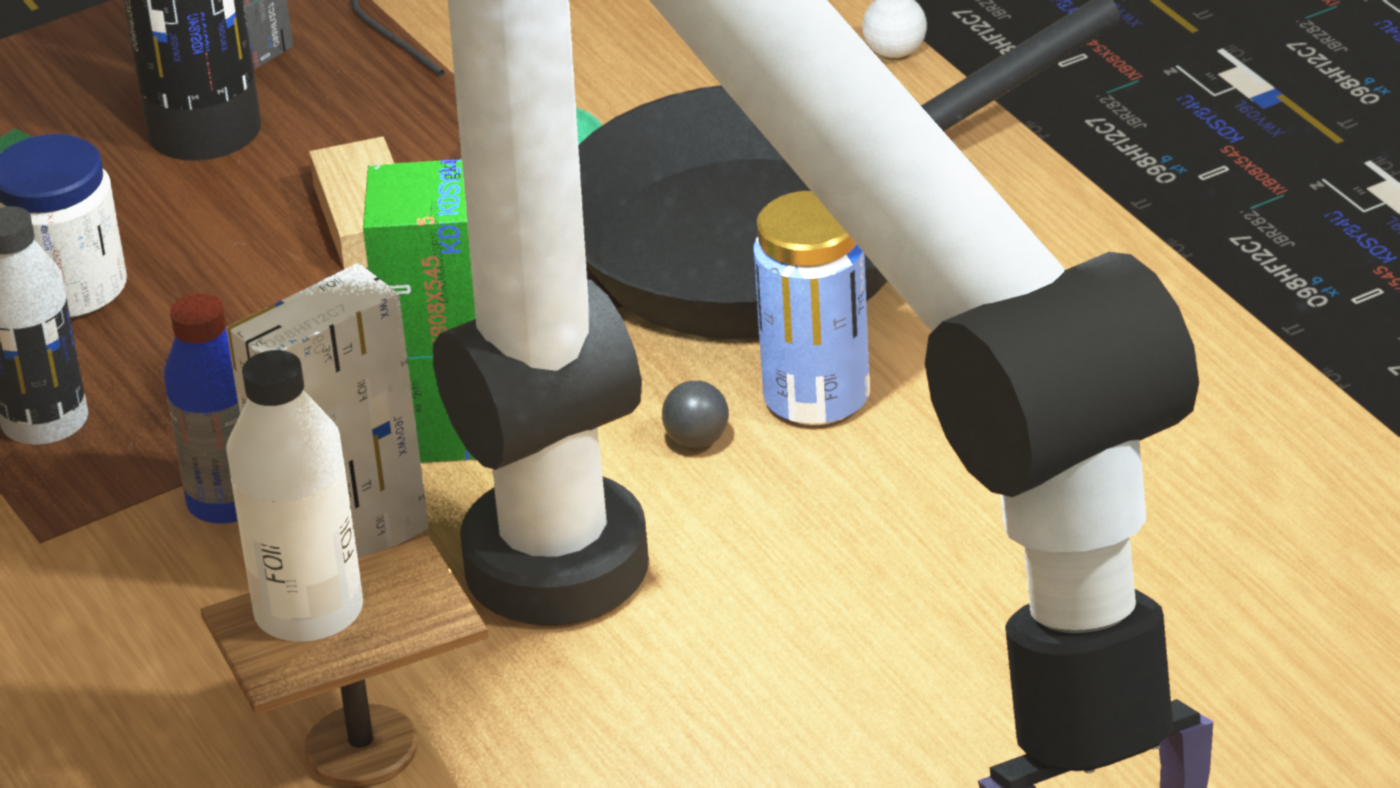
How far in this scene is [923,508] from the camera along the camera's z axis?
2.31 m

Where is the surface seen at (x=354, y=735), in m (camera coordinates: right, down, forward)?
(-0.185, 0.183, 2.157)

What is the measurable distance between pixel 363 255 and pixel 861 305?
14.10 inches

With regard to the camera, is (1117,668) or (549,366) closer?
(1117,668)

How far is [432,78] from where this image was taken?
2700 mm

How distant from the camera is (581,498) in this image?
7.294 feet

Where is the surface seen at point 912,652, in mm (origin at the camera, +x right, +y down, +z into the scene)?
(117, 142, 2210)

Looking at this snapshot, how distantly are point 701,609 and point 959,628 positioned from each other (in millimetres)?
145

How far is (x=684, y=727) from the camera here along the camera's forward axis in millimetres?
2172

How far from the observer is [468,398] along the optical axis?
218.0 centimetres

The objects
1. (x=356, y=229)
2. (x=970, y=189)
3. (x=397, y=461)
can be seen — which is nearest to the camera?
(x=970, y=189)

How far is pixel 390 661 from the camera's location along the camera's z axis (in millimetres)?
2087

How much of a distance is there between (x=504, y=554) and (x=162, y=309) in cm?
37.5

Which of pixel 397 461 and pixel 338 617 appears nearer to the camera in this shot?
pixel 338 617

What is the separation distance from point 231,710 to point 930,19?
2101 mm

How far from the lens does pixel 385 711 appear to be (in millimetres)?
2185

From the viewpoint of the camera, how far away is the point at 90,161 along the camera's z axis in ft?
8.10
